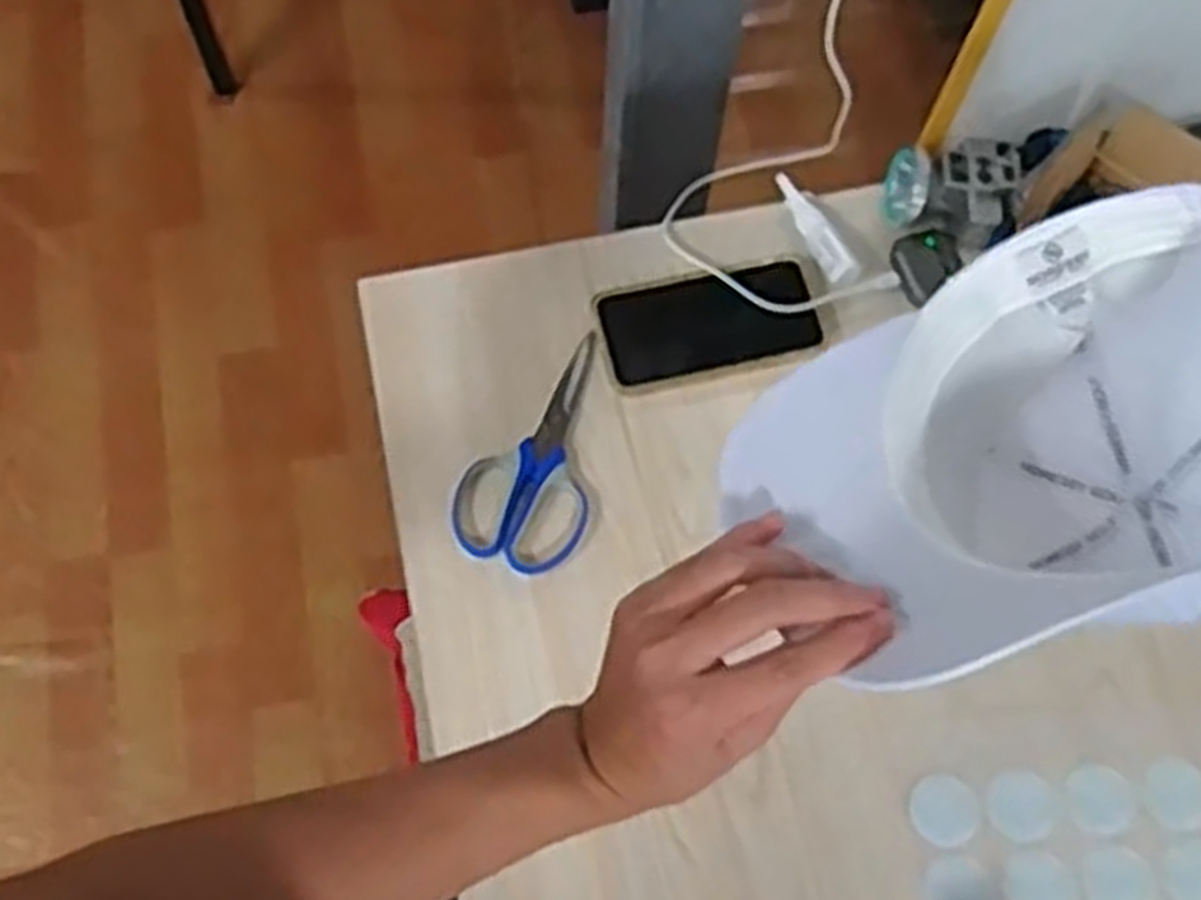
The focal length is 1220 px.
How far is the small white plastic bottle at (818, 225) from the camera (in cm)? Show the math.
Edges: (783, 173), (848, 288)
Real span: about 9.7 cm
Span in pixels = sqrt((848 - 783)^2 + (288 - 173)^2) = 132 px
Distance from the camera = focal length * real span / span in pixels = 1220 * 9.7 / 132 = 89.7 cm
